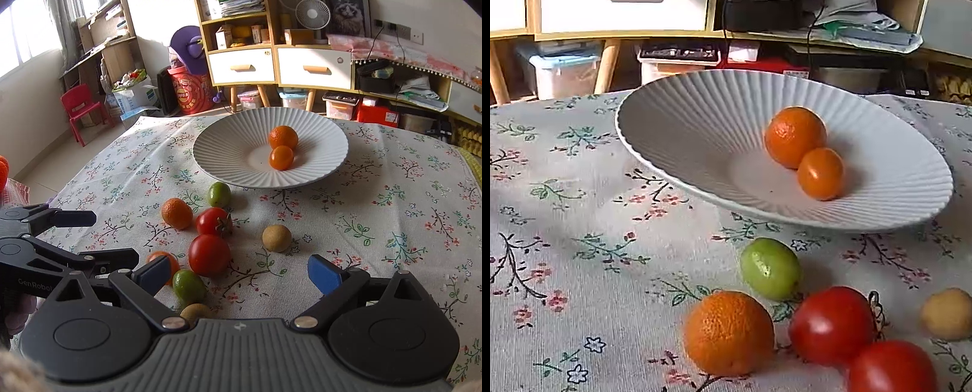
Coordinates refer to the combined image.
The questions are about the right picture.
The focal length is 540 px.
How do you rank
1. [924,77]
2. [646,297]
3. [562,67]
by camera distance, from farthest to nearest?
[924,77] → [562,67] → [646,297]

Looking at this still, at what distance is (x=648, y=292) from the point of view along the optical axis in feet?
0.775

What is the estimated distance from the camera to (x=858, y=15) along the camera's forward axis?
121.2 centimetres

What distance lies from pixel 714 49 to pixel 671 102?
2.899 feet

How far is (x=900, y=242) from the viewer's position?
0.298 metres

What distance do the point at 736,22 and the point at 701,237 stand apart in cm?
93.9

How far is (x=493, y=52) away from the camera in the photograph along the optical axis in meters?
1.057

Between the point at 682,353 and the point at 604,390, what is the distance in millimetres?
38

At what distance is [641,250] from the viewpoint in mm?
268

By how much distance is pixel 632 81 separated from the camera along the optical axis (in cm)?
122.5

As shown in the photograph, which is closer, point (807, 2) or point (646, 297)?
point (646, 297)

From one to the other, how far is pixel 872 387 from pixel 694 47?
3.556 ft

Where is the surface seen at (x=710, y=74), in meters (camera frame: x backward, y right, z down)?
(-0.387, -0.014, -0.090)

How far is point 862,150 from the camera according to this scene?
359 mm

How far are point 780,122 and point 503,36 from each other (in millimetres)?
904

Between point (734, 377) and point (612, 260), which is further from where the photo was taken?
point (612, 260)

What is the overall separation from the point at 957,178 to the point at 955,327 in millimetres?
184

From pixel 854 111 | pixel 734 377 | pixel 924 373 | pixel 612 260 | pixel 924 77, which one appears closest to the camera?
pixel 924 373

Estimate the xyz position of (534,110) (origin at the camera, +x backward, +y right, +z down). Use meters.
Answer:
(-0.397, -0.151, -0.071)

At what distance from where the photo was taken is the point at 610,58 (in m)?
1.139

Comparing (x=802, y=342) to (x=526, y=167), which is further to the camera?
(x=526, y=167)

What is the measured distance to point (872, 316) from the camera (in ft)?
0.691

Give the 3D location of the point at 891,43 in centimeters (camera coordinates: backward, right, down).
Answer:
(-119.6, 37.5, -37.0)
